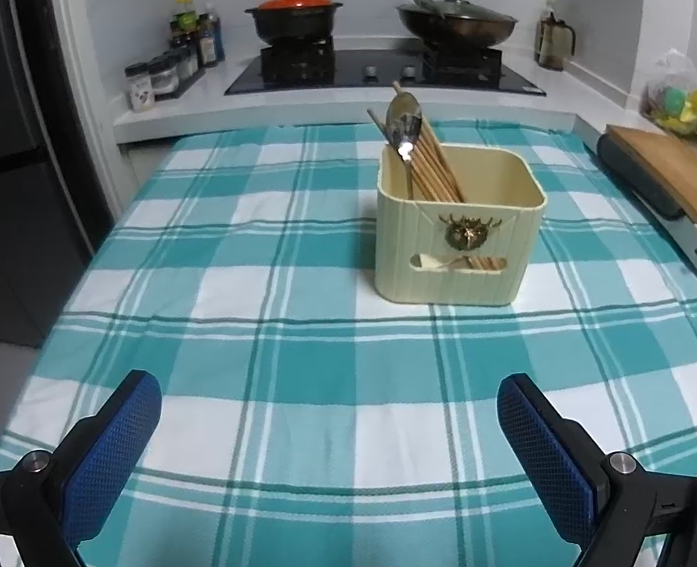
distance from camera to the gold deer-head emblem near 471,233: 34.2 centimetres
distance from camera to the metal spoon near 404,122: 38.8 centimetres
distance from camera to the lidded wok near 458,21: 74.8 centimetres
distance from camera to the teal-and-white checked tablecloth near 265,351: 37.0 centimetres
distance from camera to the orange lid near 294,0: 79.1 centimetres
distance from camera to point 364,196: 56.2 centimetres
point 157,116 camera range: 73.2 centimetres
